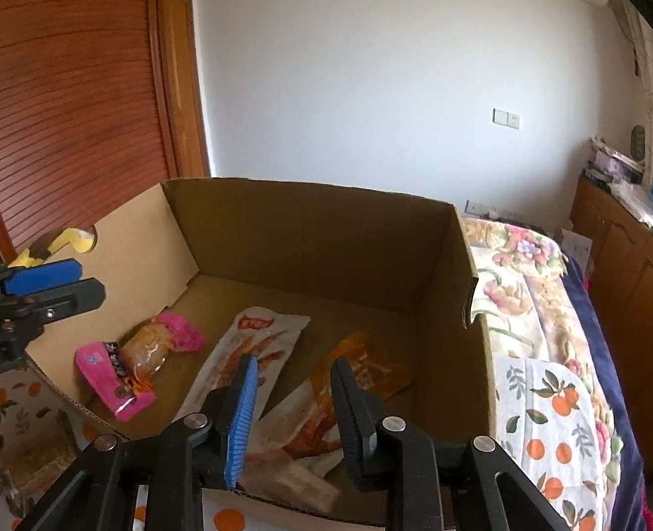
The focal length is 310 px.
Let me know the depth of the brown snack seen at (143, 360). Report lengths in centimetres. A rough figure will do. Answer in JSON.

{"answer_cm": 21}

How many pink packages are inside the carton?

There is one pink package inside the carton.

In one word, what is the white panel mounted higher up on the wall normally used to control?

Lighting

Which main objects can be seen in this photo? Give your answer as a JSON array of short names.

["cardboard box", "snack packs", "robot gripper", "floral bedding", "wooden cabinet", "wall switch", "wooden door"]

